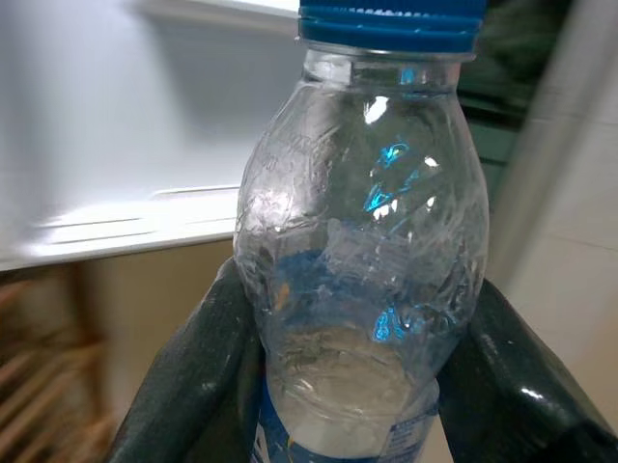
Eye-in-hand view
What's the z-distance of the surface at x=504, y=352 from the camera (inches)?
The camera is 2.4 inches from the surface at x=504, y=352.

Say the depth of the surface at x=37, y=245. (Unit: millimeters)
Approximately 332 millimeters.

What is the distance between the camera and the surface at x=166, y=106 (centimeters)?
Roughly 36.1 centimeters.

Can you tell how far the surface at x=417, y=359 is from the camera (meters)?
Around 0.067 meters.

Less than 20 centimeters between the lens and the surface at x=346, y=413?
yes

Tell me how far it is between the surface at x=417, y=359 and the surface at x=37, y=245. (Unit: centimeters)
36.6 centimeters

